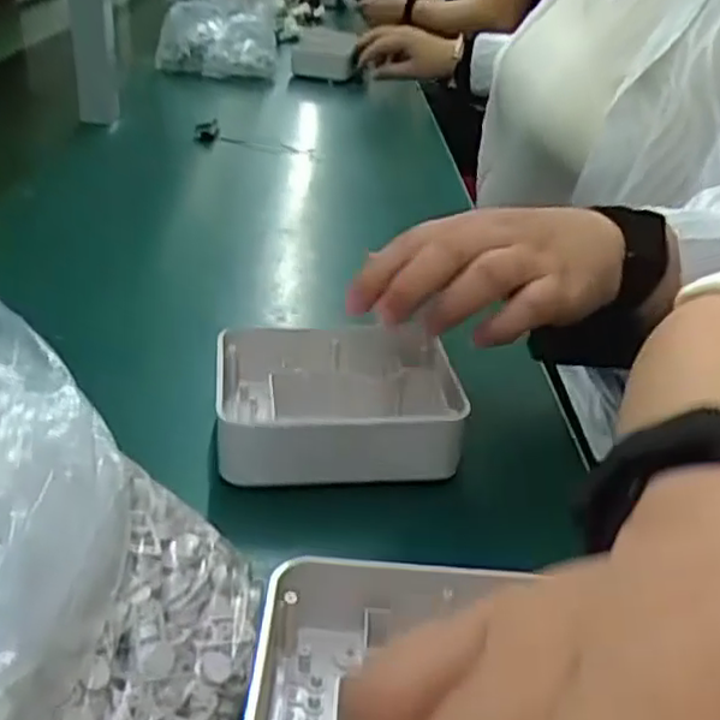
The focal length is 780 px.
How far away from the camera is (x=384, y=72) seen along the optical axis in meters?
1.11

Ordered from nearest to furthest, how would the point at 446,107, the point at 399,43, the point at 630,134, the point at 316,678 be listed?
the point at 316,678 → the point at 630,134 → the point at 399,43 → the point at 446,107

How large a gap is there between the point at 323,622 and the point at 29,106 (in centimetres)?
160.8

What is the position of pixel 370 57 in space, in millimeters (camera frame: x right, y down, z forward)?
(16, -442, 1140)

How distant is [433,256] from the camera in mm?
366

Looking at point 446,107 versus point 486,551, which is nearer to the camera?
point 486,551

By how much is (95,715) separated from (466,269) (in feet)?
0.77

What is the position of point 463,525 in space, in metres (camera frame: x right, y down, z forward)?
(0.055, 0.088, 0.418)

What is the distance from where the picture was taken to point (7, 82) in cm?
156.9

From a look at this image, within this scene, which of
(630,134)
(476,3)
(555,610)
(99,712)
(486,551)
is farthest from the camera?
(476,3)

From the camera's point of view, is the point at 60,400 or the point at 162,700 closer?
the point at 162,700

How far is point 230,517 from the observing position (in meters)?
0.40

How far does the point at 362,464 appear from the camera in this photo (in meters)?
0.39

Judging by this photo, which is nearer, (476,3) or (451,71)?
(451,71)

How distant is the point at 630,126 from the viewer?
63.8 centimetres

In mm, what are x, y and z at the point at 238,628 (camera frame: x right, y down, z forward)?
(-44, 96, 283)

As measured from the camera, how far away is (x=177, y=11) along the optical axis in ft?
3.74

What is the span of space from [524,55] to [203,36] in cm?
53.1

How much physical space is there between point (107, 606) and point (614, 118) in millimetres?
563

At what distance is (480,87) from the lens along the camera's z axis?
111.6 centimetres

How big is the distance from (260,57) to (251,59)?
1.3 centimetres

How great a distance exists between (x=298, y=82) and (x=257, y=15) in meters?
0.11

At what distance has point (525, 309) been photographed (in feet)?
1.23
